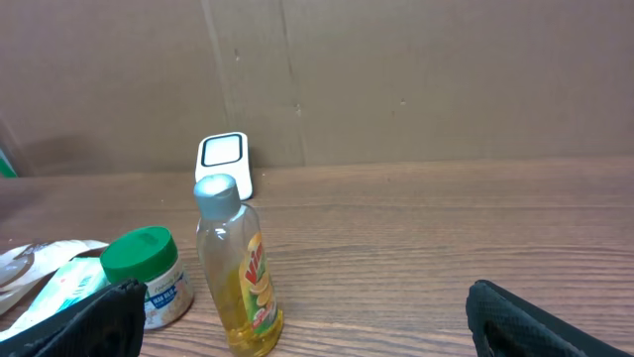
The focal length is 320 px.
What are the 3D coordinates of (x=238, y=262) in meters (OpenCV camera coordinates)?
(-0.058, 0.065, 0.245)

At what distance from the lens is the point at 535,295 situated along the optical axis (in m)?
0.304

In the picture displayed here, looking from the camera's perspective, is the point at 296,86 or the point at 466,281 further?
the point at 296,86

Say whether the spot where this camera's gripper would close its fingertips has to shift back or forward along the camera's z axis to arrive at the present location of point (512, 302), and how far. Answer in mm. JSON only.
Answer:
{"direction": "back", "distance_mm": 19}

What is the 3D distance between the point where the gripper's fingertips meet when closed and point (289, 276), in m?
0.290

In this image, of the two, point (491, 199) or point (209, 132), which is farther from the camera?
point (209, 132)

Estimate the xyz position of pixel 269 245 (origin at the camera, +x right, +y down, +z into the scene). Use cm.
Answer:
(-5.9, 9.1, 42.9)

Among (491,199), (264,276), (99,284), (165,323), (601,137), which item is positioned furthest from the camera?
(601,137)

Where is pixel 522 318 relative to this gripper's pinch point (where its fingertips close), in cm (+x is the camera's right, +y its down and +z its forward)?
(4.7, -0.3, -2.4)

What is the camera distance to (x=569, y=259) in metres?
0.339

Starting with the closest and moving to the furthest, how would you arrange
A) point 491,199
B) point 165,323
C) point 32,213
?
point 165,323
point 491,199
point 32,213

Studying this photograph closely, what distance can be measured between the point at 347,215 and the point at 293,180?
0.164 m

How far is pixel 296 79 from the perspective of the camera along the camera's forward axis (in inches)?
23.14

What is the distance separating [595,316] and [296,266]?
0.942 ft

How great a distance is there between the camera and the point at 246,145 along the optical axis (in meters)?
0.577

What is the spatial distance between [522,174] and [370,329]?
0.391m

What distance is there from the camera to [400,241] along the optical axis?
404 millimetres

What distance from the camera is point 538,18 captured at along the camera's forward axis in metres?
0.469

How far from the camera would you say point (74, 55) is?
0.666 metres

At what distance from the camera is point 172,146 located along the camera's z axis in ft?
2.348

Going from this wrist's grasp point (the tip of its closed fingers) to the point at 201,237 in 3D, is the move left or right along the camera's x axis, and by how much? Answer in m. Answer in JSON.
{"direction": "left", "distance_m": 0.084}

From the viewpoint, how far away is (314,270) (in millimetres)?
376

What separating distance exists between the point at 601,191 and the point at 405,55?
0.346 meters

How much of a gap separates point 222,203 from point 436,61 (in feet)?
1.475

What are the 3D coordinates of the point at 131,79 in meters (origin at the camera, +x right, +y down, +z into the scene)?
(-0.381, -0.203, 0.664)

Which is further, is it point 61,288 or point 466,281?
point 61,288

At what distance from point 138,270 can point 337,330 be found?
0.191 meters
